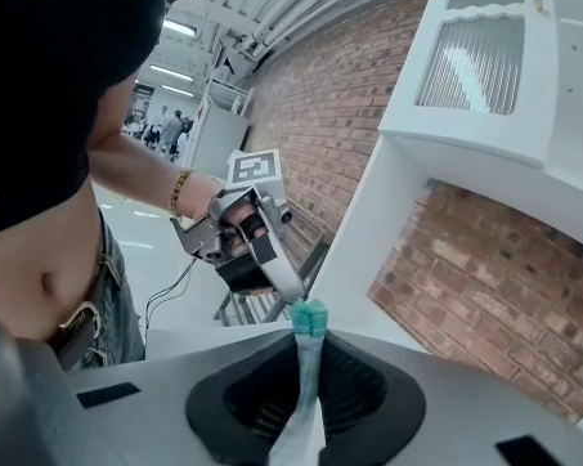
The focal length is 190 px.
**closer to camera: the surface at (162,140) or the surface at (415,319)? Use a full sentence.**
Comparing the surface at (162,140) and the surface at (415,319), the smaller distance from the camera belongs to the surface at (415,319).

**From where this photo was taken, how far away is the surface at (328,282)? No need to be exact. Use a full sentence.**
From the lens, the surface at (328,282) is about 48 cm away.

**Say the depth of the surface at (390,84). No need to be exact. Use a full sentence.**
The surface at (390,84) is at a depth of 66 cm.

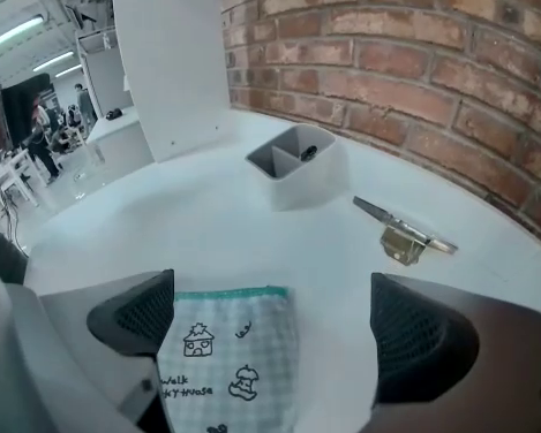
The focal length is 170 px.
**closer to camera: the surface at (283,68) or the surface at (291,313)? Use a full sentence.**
Comparing the surface at (283,68) and the surface at (291,313), the smaller distance from the camera belongs to the surface at (291,313).

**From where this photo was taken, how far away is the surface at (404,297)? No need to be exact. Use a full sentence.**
From the lens, the surface at (404,297) is about 6 cm away.

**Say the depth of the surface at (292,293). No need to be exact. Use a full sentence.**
The surface at (292,293) is at a depth of 18 cm.

